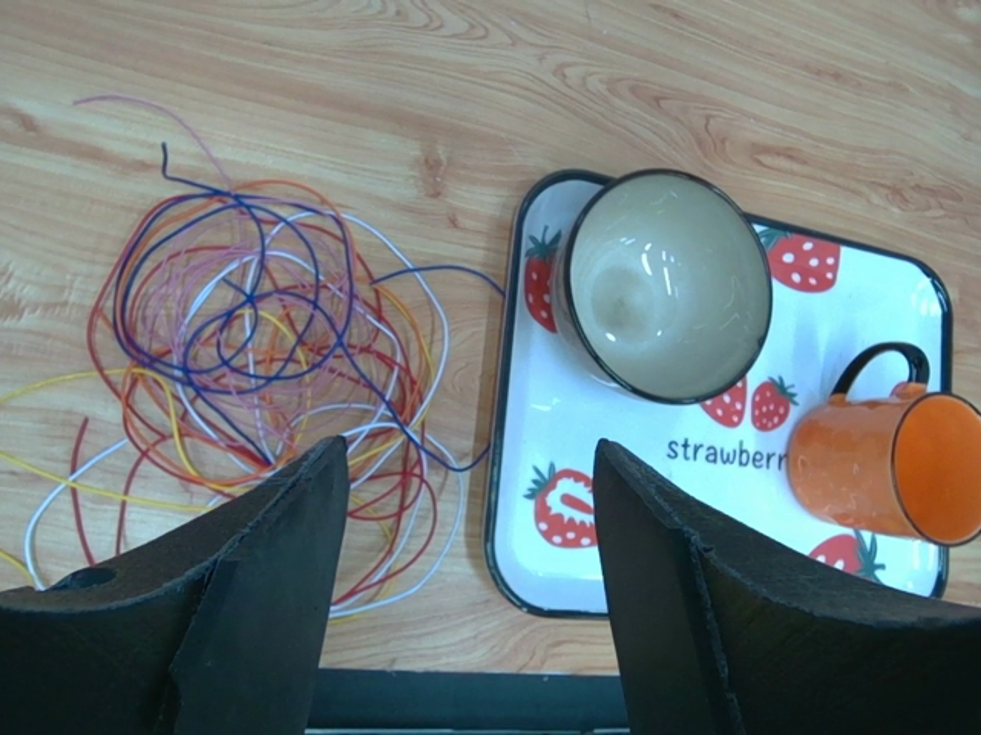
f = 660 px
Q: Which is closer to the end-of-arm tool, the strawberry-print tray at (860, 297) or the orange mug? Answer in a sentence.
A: The orange mug is nearer.
